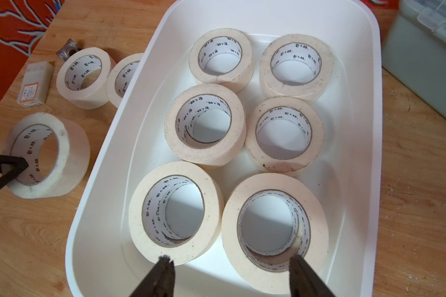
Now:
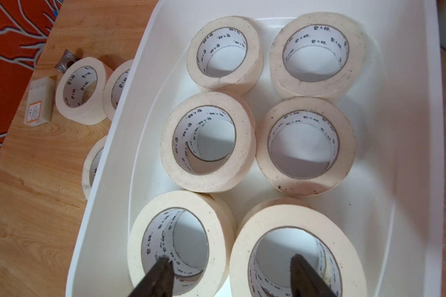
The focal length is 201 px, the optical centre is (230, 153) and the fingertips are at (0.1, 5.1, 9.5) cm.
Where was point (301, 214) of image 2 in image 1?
[282, 180]
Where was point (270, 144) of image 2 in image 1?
[257, 132]
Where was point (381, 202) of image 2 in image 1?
[341, 180]
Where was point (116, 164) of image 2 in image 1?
[121, 139]
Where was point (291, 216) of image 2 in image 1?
[274, 182]
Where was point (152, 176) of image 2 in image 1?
[150, 155]
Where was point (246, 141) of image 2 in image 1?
[239, 123]
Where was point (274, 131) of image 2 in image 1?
[260, 123]
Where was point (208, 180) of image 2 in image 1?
[206, 153]
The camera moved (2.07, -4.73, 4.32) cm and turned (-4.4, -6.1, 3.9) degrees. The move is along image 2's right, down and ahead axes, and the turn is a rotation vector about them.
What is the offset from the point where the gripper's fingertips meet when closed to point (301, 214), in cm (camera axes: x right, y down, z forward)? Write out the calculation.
Same point in image 1: (282, 180)
Lens distortion: small
With the camera's turn undone = (282, 180) rotated by (4.4, 6.1, -3.9) degrees = (306, 161)
Shift in y = 161 − 214 = -53 px
Pixels from centre = 161 − 153 = 8 px
Depth = (focal length × move down − pixels from centre × move ahead) / shift = (201 × (-4.73) − 8 × 4.32) / (-53) = (-950.73 − 34.56) / (-53) = -985.29 / (-53) = 18.6 cm
Right of the camera ≈ 6.6 cm
Down from the camera ≈ 5.3 cm
Offset = (right, down, depth) − fingertips = (6.6, 5.3, 18.6) − (0.1, 5.1, 9.5) = (6.5, 0.2, 9.1) cm
Between the fingers? no
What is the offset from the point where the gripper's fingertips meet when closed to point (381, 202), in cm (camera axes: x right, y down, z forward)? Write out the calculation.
Same point in image 1: (341, 180)
Lens distortion: small
With the camera's turn undone = (341, 180) rotated by (4.4, 6.1, -3.9) degrees = (371, 157)
Shift in y = 157 − 202 = -45 px
Pixels from centre = 157 − 153 = 4 px
Depth = (focal length × move down − pixels from centre × move ahead) / shift = (201 × (-4.73) − 4 × 4.32) / (-45) = (-950.73 − 17.28) / (-45) = -968.01 / (-45) = 21.5 cm
Right of the camera ≈ 16.2 cm
Down from the camera ≈ 5.0 cm
Offset = (right, down, depth) − fingertips = (16.2, 5.0, 21.5) − (0.1, 5.1, 9.5) = (16.1, -0.1, 12.0) cm
Between the fingers? no
